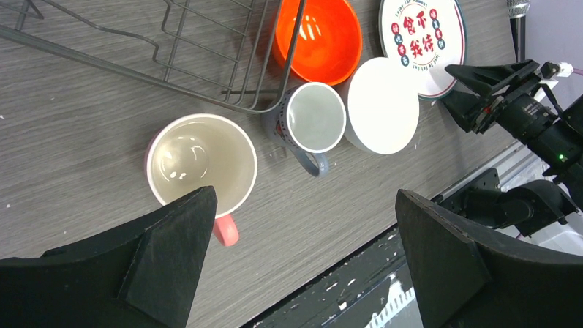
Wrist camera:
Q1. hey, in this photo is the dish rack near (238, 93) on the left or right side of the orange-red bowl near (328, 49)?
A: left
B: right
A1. A

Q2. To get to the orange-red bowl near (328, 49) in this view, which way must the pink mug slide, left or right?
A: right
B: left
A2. A

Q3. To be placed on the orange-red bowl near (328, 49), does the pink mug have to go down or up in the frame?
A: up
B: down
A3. A

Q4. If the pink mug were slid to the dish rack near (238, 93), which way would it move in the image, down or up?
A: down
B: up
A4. B

